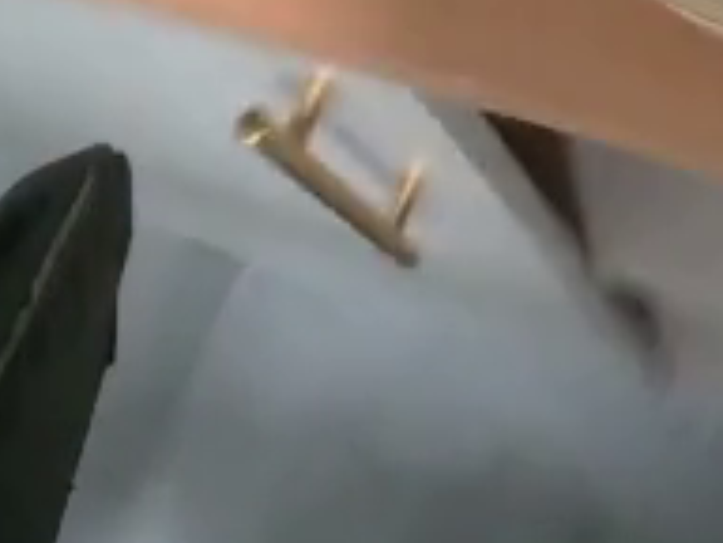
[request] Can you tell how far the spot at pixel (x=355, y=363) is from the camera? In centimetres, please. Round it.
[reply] The spot at pixel (x=355, y=363) sits about 114 cm away.
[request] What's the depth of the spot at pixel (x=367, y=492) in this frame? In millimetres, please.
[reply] That's 1111 mm.
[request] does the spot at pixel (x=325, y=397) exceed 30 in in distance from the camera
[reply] Yes.
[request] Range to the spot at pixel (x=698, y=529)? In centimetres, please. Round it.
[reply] Roughly 100 cm.
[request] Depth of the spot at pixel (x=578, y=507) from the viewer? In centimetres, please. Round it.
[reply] Depth: 104 cm.
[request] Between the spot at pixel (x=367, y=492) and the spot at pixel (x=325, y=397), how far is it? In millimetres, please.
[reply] 95 mm or so.
